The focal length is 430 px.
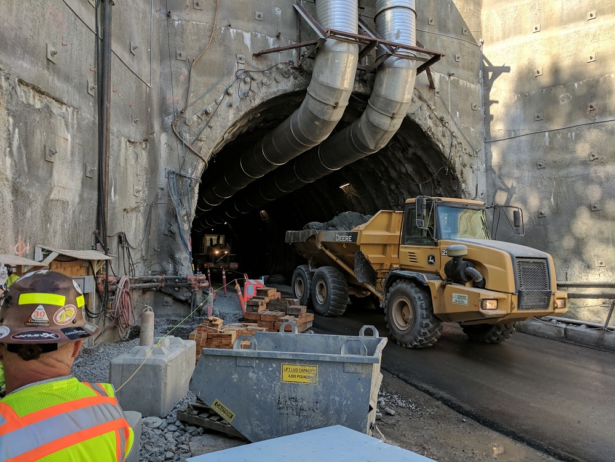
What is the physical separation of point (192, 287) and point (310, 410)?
5.90m

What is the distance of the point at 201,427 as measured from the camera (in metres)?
3.69

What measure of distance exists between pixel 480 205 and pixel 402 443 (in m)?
5.23

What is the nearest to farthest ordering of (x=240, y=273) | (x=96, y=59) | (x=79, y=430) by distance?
1. (x=79, y=430)
2. (x=96, y=59)
3. (x=240, y=273)

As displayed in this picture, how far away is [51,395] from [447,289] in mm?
5969

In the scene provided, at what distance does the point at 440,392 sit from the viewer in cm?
514

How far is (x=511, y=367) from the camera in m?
6.23

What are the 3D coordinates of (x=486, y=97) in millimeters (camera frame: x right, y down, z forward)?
(5352, -3988, 12945)

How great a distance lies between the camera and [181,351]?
13.9 feet

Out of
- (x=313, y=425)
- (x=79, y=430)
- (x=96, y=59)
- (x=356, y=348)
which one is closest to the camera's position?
(x=79, y=430)

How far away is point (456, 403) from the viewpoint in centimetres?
482

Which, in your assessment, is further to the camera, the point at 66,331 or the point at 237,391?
the point at 237,391

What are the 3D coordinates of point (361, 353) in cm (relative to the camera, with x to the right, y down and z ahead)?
(46, 102, 362)

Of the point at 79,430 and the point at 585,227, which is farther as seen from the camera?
the point at 585,227

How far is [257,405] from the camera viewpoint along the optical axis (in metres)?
3.32

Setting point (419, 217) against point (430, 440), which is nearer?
point (430, 440)

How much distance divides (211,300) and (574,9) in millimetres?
11830

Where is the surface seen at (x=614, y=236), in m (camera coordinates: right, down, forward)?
(7.35, 0.14, 10.36)

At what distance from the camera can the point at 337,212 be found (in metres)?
16.5

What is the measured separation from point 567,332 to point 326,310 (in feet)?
16.3

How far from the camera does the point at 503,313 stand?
5.96 meters

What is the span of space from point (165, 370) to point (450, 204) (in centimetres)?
555

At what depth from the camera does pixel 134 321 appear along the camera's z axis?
750cm
